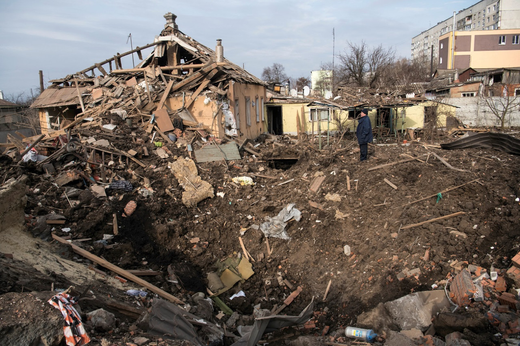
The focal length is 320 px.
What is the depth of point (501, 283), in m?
4.340
